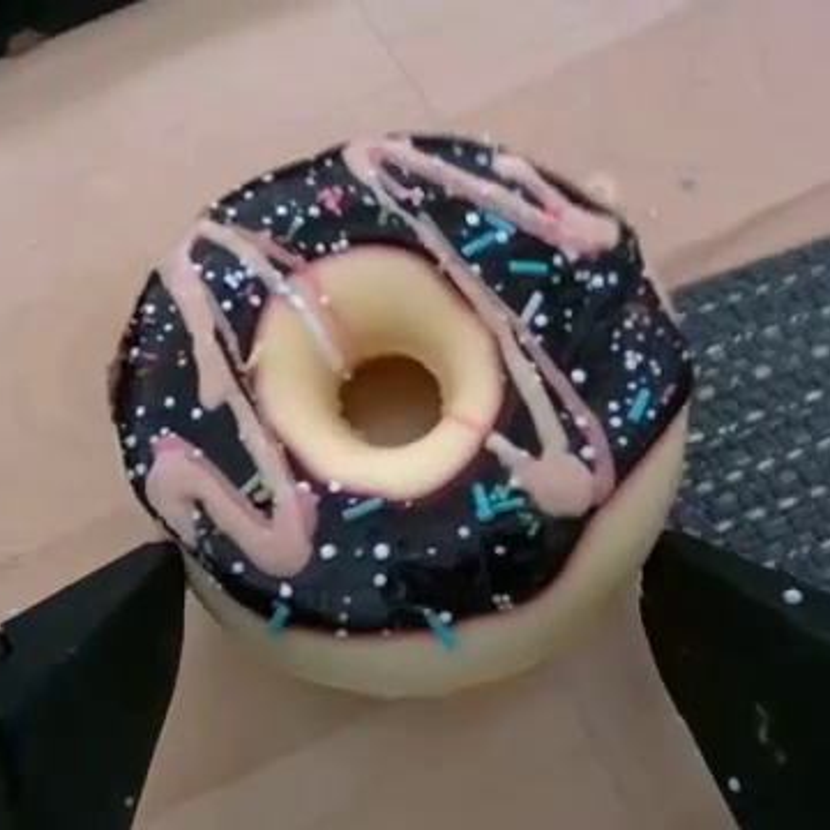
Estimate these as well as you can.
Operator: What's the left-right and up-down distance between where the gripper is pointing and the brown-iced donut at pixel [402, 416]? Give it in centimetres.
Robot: 0.1 to the left, 2.1 up
